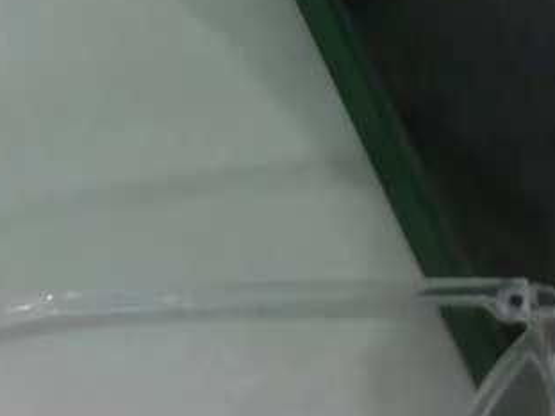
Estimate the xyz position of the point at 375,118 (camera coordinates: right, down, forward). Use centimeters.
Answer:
(2.0, -1.9, 22.6)

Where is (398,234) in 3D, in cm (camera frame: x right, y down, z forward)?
(2.5, 0.6, 22.9)

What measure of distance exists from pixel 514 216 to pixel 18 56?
0.358 feet

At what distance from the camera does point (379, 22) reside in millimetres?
239

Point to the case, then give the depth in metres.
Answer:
[381, 104], 0.226 metres

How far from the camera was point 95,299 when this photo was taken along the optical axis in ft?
0.69

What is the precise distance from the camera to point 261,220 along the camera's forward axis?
0.726 ft

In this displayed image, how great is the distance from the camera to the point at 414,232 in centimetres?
22.6

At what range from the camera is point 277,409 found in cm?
21.2

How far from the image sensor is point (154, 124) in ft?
0.73

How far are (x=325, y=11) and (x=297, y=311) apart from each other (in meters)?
0.07

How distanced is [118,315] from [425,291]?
2.49 inches

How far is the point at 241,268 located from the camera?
21.7 cm

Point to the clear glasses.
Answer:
[147, 306]

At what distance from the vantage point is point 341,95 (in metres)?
0.24

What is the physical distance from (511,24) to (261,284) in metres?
0.08
